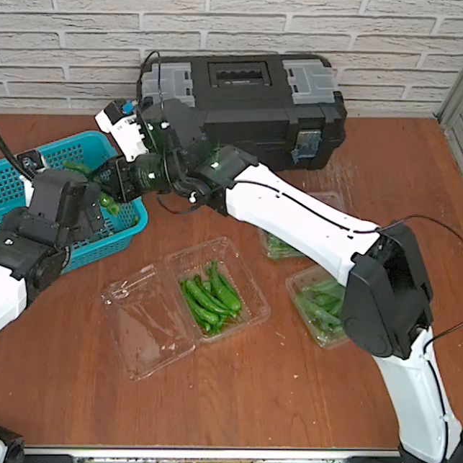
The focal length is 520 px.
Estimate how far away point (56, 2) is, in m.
1.055
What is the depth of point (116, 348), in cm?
87.8
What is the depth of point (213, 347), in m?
0.890
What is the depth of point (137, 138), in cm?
77.4
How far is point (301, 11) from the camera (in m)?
1.067
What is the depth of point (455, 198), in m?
1.088
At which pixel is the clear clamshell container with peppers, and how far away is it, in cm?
(167, 307), 96.0 cm
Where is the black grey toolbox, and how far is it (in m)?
(290, 107), 1.009 m
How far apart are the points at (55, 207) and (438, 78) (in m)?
0.981
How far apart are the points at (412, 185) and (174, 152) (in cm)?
67.0
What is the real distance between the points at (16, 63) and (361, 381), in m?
0.936
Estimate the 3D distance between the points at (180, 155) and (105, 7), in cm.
50.5
